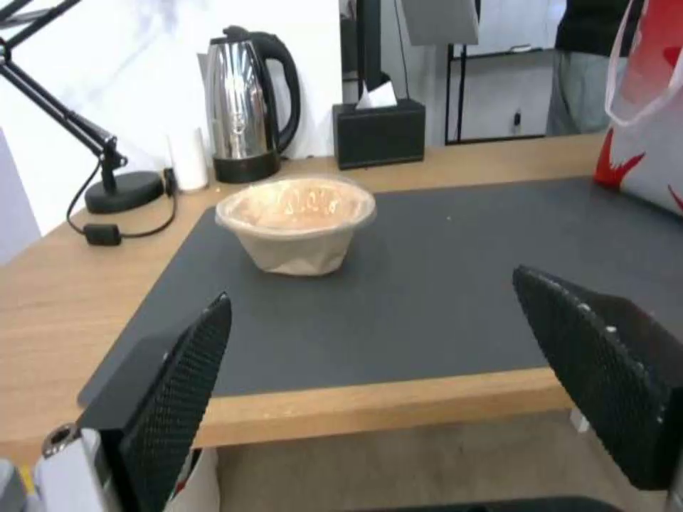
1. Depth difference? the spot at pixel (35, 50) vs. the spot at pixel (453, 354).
Looks like 46.2cm.
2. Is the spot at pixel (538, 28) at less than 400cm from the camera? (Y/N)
Y
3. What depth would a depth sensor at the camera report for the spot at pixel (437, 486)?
Close to 110.2cm.
